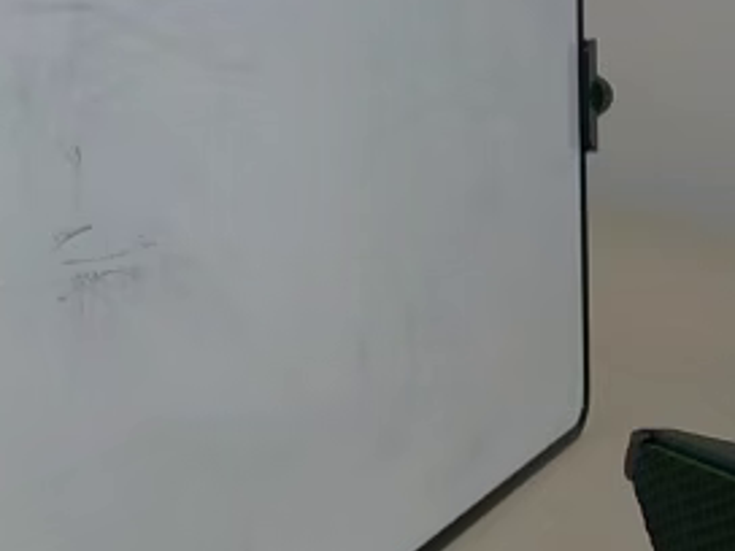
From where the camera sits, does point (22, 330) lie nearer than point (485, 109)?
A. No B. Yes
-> B. Yes
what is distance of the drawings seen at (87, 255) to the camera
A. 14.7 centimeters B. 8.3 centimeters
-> A. 14.7 centimeters
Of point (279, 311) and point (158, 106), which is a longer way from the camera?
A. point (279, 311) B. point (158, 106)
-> A. point (279, 311)
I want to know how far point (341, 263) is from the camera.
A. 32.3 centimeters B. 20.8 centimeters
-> B. 20.8 centimeters
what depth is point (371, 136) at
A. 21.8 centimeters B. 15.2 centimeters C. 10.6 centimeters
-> A. 21.8 centimeters
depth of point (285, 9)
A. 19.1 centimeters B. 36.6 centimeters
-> A. 19.1 centimeters
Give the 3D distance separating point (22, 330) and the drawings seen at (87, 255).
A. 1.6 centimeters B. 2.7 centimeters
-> A. 1.6 centimeters
